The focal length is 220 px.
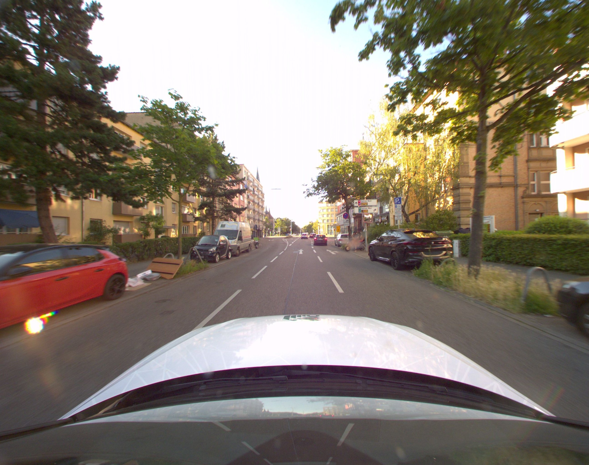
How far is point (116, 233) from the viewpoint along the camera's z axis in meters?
17.9

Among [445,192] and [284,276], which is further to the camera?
[445,192]

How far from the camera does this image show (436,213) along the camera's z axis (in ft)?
60.2

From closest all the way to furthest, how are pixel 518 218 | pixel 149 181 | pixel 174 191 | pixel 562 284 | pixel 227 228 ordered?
pixel 562 284
pixel 149 181
pixel 174 191
pixel 227 228
pixel 518 218

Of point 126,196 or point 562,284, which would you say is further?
point 126,196

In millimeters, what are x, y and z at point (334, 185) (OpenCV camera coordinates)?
(2809, -3587, 17344)

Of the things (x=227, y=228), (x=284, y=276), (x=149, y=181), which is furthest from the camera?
(x=227, y=228)

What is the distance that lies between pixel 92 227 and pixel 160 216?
5.99m

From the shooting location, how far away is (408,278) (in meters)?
7.23

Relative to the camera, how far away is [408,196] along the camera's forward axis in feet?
69.3

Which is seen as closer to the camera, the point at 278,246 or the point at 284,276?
the point at 284,276

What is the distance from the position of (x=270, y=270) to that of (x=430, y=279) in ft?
18.5

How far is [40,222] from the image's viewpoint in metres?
12.9

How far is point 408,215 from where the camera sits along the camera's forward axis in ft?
71.7

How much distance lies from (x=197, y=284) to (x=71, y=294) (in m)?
2.91

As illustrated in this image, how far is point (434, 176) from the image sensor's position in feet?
63.0

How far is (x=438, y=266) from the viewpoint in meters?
6.67

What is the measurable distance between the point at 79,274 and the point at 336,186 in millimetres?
15865

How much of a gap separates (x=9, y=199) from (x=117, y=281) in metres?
7.32

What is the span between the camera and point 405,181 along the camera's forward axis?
2279cm

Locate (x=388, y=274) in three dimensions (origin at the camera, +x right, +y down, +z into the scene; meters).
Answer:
(3.19, 1.53, 7.84)

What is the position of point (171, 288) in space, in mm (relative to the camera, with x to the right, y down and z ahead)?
(-3862, 1728, 6700)

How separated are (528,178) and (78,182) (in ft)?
99.2
